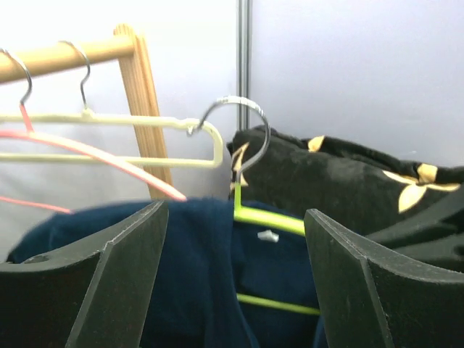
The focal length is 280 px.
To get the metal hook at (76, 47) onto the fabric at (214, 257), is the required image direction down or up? Down
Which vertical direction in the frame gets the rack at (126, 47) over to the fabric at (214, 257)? Down
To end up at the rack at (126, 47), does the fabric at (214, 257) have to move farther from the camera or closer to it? Farther
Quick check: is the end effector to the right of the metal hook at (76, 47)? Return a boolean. True
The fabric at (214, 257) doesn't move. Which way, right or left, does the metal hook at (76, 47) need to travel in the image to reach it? Right
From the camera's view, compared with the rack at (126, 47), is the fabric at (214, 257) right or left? Right
